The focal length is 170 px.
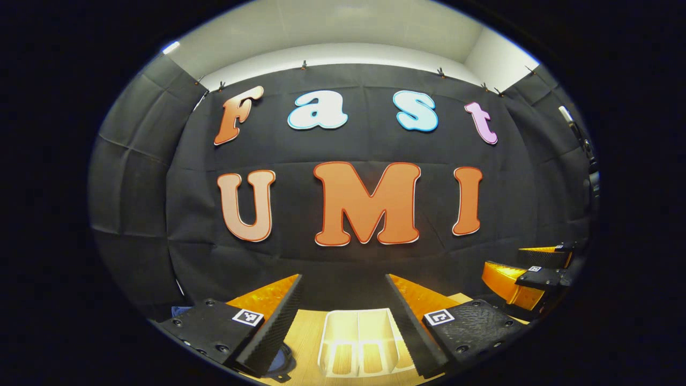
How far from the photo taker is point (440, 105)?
1.900 feet

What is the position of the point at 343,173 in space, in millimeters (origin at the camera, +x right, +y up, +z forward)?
(6, 90, 569)

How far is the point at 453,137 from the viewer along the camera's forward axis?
1.886 feet

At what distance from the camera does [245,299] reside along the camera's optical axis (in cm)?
8.4

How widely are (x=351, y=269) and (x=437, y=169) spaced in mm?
540

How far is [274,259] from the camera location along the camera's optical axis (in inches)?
23.83

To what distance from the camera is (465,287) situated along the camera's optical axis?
0.57 meters

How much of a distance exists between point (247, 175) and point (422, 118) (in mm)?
745

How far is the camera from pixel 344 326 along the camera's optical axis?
375 millimetres

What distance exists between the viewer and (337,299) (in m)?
0.59

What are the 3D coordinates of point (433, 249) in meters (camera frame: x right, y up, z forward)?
(0.356, -0.227, 0.566)

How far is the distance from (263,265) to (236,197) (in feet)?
1.11

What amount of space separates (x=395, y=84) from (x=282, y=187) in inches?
27.71

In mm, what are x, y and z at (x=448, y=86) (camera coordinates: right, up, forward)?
(563, 665, 584)

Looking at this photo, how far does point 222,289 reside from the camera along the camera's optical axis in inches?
23.52

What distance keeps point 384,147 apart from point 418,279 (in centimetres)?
60.6

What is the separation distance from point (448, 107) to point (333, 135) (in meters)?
0.57

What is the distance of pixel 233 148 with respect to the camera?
60.7 centimetres
